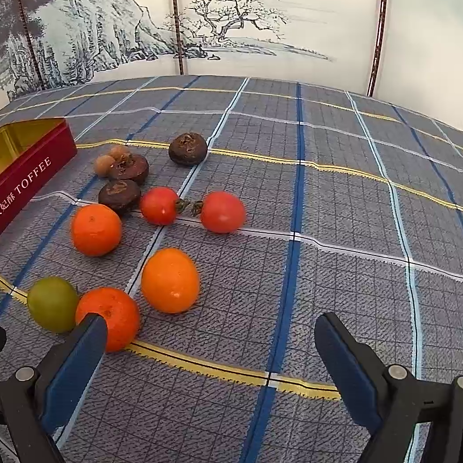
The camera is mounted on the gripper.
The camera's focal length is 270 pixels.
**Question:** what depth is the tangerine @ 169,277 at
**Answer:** about 15.5 cm

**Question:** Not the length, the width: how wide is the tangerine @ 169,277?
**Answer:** about 3.5 cm

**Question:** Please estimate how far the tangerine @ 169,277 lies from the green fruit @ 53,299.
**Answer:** about 7.6 cm

